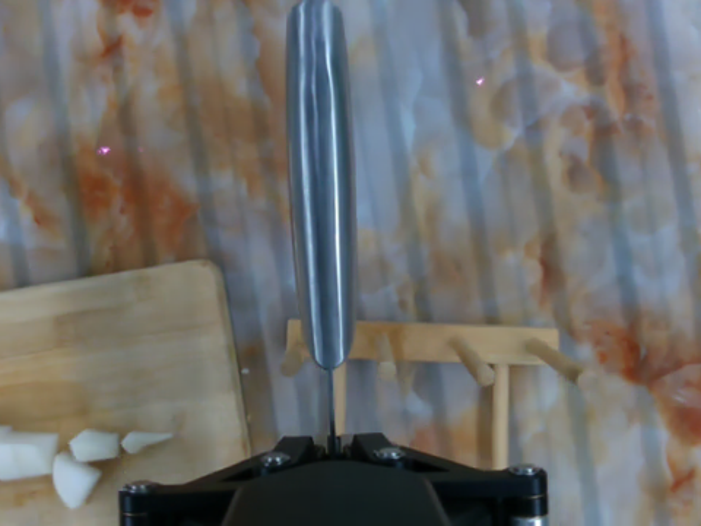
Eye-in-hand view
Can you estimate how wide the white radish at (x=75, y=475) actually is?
2.4 centimeters
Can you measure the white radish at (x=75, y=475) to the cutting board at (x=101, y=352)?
7.0 centimeters
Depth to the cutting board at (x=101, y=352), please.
39.2 centimeters
